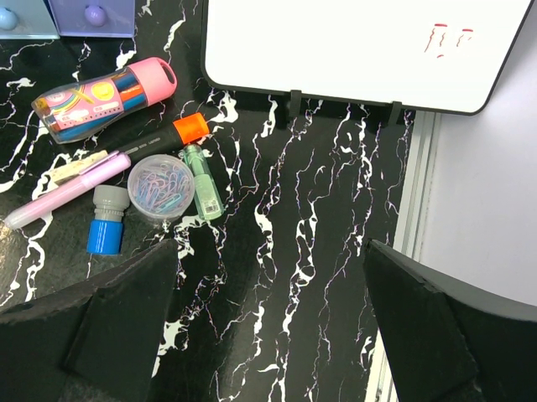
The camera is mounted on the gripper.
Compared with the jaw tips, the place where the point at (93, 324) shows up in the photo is lower.
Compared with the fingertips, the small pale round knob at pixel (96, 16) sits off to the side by 16.9 centimetres left.
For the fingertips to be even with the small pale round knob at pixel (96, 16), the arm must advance 26.6 centimetres.
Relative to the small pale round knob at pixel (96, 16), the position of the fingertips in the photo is lower.
